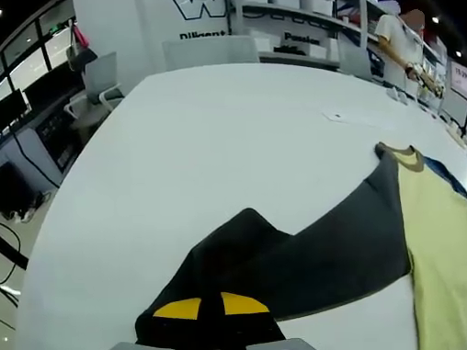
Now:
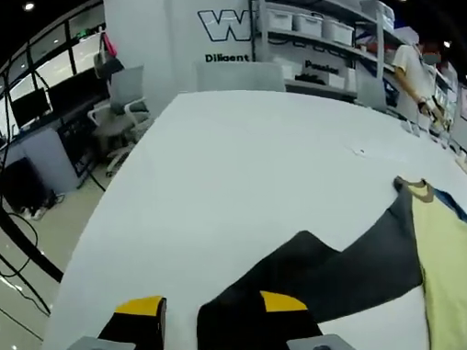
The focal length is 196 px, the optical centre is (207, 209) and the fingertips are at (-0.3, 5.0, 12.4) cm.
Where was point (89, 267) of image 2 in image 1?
[47, 272]
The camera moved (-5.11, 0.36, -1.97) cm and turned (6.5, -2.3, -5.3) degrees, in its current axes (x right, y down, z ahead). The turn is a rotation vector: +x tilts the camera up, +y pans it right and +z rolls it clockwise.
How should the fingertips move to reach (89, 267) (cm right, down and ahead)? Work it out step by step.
Match in image 1: (47, 272)
Lens distortion: too large to triangulate
Depth ≈ 17.1 cm
Right of the camera ≈ -12.3 cm
Down from the camera ≈ 6.1 cm
Offset = (right, down, depth) - fingertips = (-12.3, 6.1, 17.1) - (-0.3, 5.0, 12.4) = (-12.0, 1.1, 4.7) cm
Is that point where the fingertips would close? no
